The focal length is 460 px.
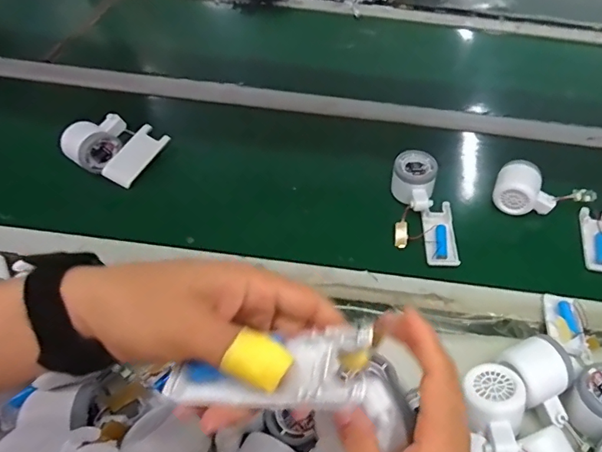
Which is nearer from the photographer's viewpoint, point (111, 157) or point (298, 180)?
point (111, 157)

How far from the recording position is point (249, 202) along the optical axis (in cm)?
84.0

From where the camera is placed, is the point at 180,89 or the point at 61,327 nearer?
the point at 61,327

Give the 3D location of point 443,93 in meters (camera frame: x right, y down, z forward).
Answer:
(0.261, -0.240, 0.812)

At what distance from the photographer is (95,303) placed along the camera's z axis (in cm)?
24.2

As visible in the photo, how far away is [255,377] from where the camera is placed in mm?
221

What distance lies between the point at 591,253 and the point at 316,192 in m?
0.45

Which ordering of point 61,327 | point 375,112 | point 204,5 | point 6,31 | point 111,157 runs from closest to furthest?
point 61,327 < point 111,157 < point 375,112 < point 204,5 < point 6,31

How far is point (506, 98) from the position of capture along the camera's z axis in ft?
2.60

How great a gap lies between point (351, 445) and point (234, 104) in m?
0.63

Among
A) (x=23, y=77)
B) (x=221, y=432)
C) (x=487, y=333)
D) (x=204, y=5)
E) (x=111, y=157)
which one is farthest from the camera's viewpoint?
(x=204, y=5)

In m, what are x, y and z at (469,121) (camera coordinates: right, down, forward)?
(0.282, -0.174, 0.737)

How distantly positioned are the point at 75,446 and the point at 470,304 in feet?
1.32

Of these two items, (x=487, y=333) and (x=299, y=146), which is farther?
(x=299, y=146)

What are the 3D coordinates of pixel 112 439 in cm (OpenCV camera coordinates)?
(-15.2, 17.7, 40.8)

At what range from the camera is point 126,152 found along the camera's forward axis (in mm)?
695

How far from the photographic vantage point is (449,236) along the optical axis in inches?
22.48

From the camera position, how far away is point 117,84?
84.1 centimetres

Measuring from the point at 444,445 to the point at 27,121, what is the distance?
0.94 m

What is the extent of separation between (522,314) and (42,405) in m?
0.48

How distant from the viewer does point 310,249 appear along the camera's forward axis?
2.786 ft

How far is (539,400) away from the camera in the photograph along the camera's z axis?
15.92 inches

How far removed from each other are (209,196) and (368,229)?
281mm
